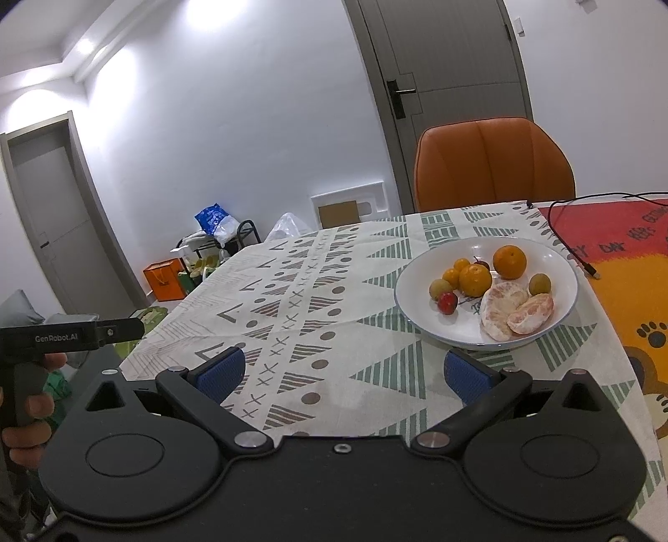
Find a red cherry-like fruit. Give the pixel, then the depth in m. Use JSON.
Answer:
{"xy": [447, 302], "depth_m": 0.320}

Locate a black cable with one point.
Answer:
[590, 268]

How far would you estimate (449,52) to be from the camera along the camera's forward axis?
4.271 ft

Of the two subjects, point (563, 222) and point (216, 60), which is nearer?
point (563, 222)

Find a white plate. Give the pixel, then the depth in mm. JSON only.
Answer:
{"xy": [420, 309], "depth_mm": 331}

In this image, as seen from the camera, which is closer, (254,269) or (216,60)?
(254,269)

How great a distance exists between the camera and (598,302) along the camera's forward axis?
248 millimetres

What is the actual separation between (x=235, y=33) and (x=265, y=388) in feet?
6.772

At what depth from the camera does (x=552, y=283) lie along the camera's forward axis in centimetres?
29.1

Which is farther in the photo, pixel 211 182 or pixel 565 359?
pixel 211 182

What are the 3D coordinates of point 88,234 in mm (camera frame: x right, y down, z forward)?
(-2254, -358, 2060)

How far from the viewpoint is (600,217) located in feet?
1.375

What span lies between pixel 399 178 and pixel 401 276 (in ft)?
4.974

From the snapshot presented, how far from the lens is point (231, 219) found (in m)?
2.043

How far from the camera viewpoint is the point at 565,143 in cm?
108.3

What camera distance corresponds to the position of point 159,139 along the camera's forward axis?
6.159 feet

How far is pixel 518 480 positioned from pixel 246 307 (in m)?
0.458

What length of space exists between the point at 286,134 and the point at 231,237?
2.516ft

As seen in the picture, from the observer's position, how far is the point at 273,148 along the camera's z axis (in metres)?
1.797

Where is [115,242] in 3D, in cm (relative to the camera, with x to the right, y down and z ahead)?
(-204.2, -29.2, 224.6)
